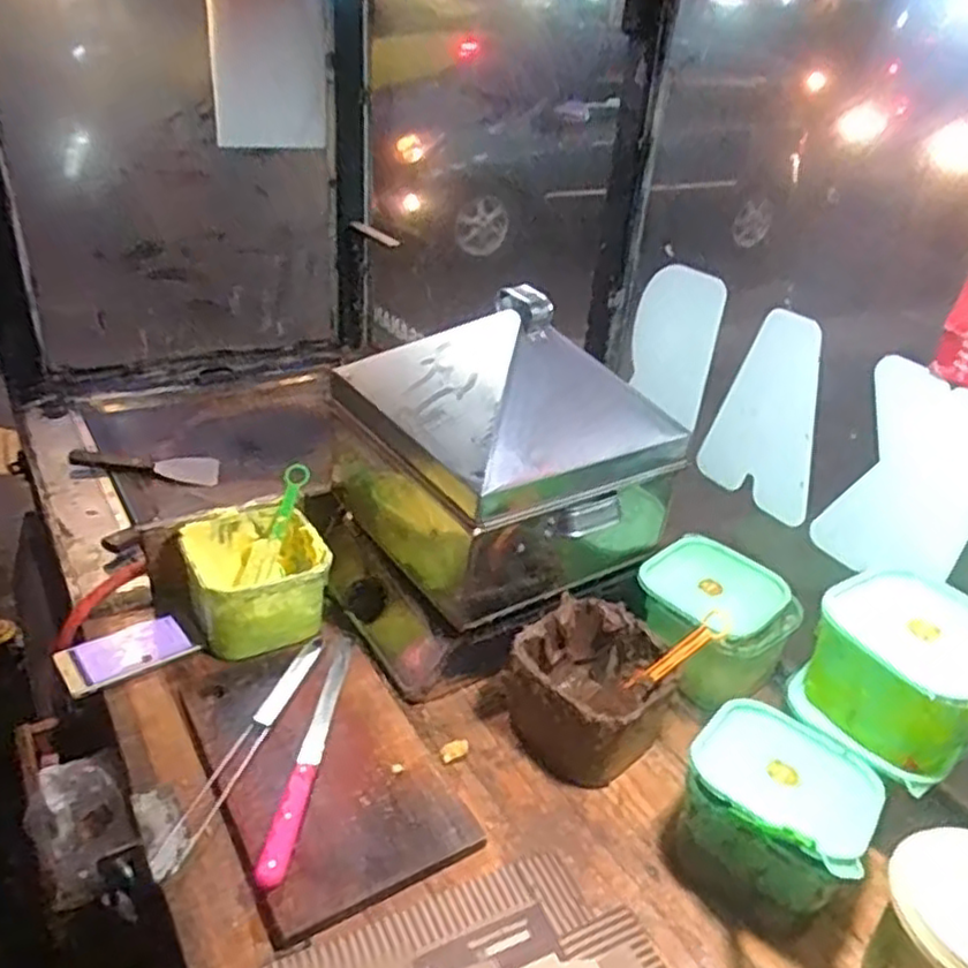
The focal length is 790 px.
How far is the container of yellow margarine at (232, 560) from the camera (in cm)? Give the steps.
Endpoints: (255, 507), (255, 657)
Real span ≈ 17.4 cm
Apparent span = 657 - 507 = 150 px
Distance = focal length × real span / apparent span = 790 × 17.4 / 150 = 91.6 cm
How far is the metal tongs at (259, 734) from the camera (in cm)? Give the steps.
Endpoints: (321, 638), (154, 878)
Real span ≈ 28.3 cm
Apparent span = √((321 - 154)² + (878 - 638)²) = 292 px
Distance = focal length × real span / apparent span = 790 × 28.3 / 292 = 76.6 cm
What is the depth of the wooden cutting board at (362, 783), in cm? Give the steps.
Endpoints: (203, 659), (309, 939)
Real span ≈ 28.8 cm
Apparent span = √((309 - 203)² + (939 - 659)²) = 299 px
Distance = focal length × real span / apparent span = 790 × 28.8 / 299 = 76.1 cm
